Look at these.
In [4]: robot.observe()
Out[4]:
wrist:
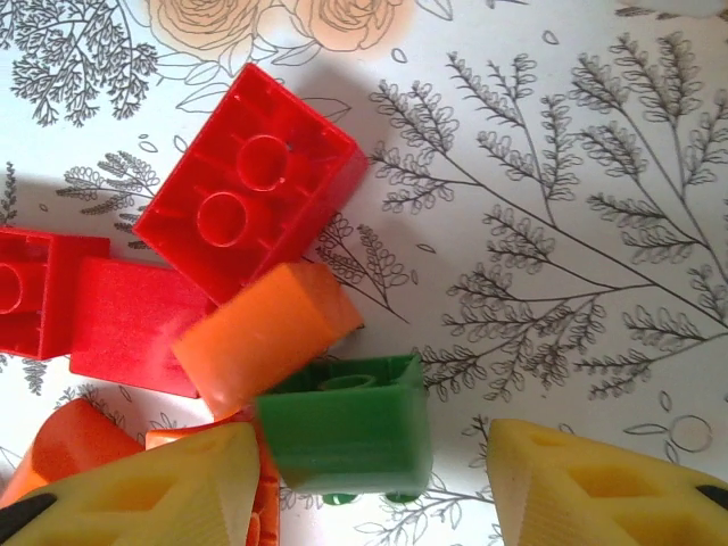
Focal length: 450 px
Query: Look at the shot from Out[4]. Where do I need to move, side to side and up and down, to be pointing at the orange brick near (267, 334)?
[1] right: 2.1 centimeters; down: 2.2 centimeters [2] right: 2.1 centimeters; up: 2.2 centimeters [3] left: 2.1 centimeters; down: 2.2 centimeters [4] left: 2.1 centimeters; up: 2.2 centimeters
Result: [4]
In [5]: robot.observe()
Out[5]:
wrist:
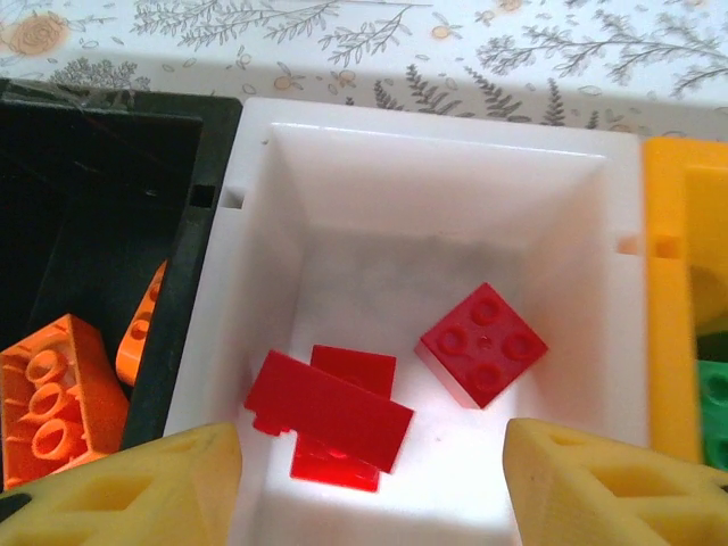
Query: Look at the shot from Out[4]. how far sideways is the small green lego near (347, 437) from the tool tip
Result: left: 0.5 centimeters
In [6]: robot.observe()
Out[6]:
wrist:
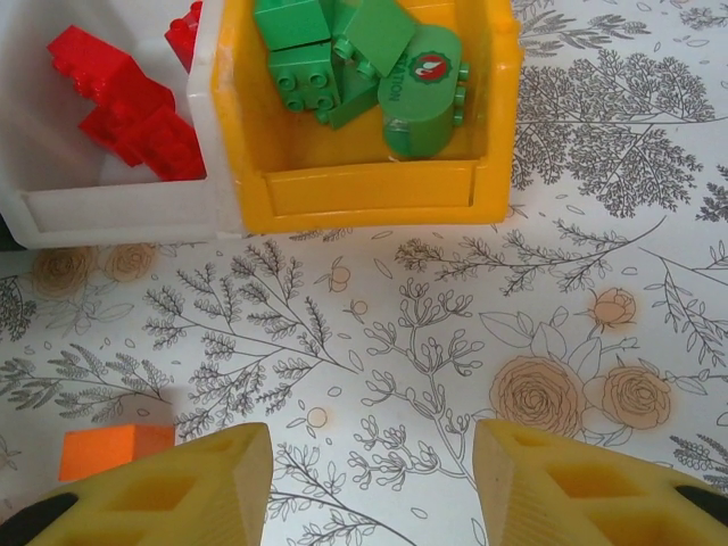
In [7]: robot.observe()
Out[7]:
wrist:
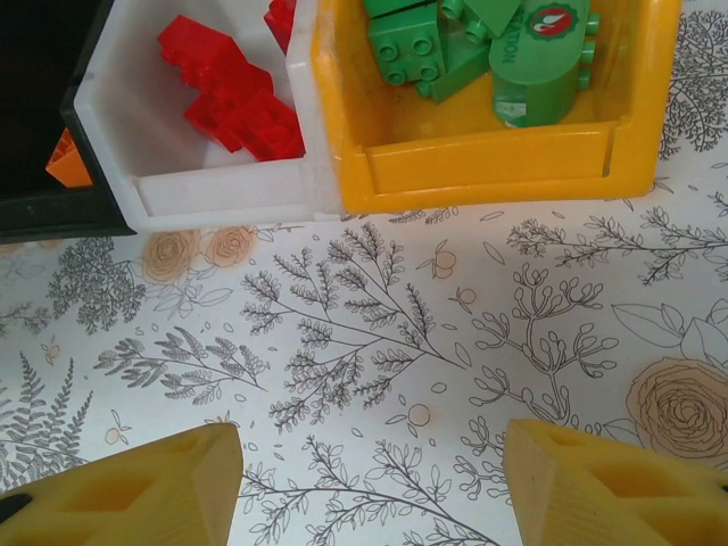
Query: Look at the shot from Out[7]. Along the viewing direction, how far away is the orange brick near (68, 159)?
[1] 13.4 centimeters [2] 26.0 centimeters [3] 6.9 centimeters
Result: [2]
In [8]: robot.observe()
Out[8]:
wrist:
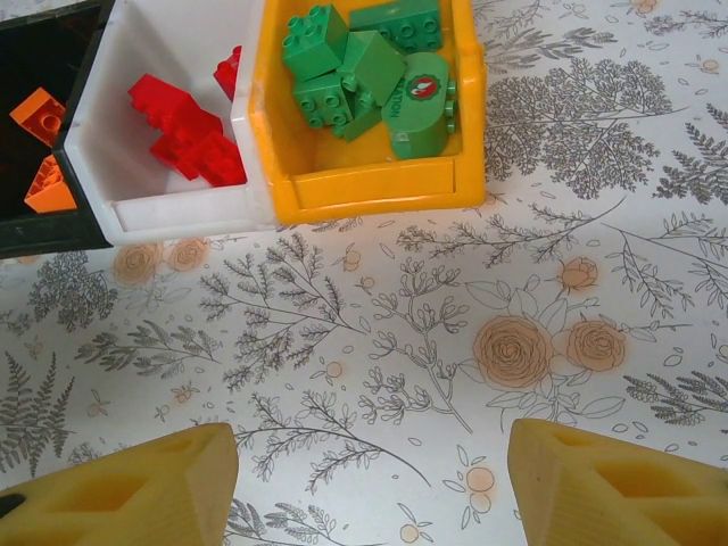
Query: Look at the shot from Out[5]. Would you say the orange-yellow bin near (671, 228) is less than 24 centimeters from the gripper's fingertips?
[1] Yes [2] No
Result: [1]
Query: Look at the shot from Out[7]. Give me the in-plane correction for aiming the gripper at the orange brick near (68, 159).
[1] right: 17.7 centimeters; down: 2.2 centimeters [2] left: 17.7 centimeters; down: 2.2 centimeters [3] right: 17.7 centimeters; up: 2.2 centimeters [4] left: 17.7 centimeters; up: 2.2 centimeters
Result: [4]
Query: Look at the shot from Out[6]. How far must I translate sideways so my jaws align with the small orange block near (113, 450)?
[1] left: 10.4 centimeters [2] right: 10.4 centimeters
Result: [1]
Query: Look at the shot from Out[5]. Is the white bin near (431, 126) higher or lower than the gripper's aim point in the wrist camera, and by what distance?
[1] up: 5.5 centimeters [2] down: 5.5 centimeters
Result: [1]
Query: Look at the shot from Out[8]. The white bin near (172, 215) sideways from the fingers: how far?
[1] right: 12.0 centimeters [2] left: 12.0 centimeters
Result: [2]
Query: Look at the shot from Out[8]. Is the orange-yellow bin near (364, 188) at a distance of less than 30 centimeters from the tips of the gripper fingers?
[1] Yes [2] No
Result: [1]
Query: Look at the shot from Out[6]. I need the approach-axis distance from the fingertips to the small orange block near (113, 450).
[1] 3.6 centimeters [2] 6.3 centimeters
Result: [2]
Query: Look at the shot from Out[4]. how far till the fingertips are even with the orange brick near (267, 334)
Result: 0.7 centimeters
